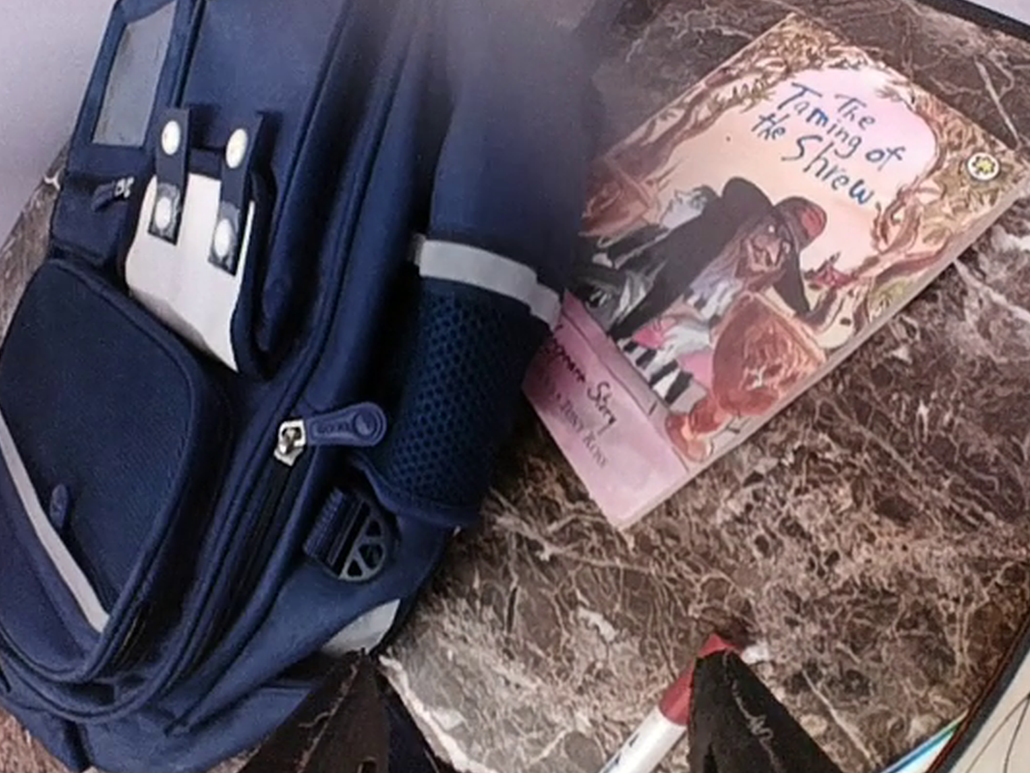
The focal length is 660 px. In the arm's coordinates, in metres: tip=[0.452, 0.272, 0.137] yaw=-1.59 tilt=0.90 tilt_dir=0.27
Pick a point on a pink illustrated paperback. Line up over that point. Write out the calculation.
Pink illustrated paperback: at (768, 259)
Spot straight below the gripper: (670, 650)
Offset right in the picture: about 0.047 m
Offset up in the picture: about 0.126 m
Picture right, in the arm's axes = (cos(yaw), sin(yaw)) = (cos(-1.59), sin(-1.59)) = (-0.019, -1.000)
Picture up, in the arm's axes = (-sin(yaw), cos(yaw)) = (1.000, -0.019)
Move = offset right * picture right + offset up * picture up = 0.047 * (-0.019, -1.000) + 0.126 * (1.000, -0.019) = (0.125, -0.049) m
Goal = tip + move = (0.452, 0.272) + (0.125, -0.049) = (0.577, 0.223) m
Distance to move = sqrt(0.125^2 + (-0.049)^2) = 0.134 m
Lined up to begin with (within 0.02 m)? 0.134 >= 0.02, so no
